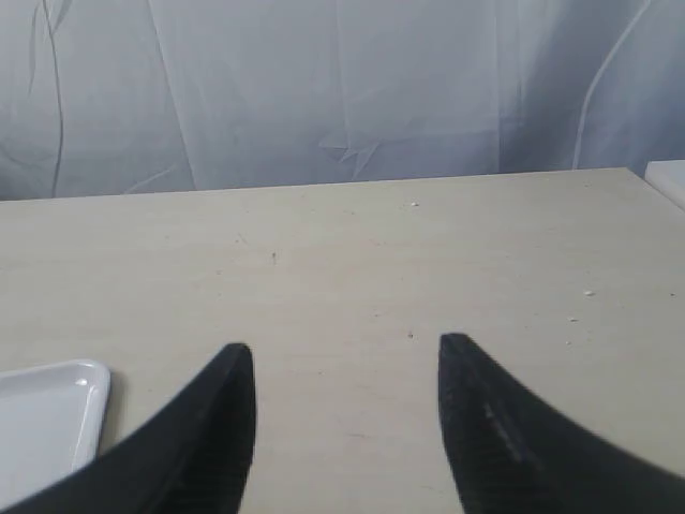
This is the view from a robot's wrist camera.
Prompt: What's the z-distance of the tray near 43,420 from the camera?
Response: It's 366 millimetres away.

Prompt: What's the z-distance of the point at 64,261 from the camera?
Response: It's 549 millimetres away.

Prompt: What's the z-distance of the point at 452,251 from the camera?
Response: It's 519 millimetres away.

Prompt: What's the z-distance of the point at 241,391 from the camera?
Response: It's 106 millimetres away.

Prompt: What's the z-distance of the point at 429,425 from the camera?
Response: It's 344 millimetres away.

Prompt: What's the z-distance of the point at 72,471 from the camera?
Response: It's 330 millimetres away.

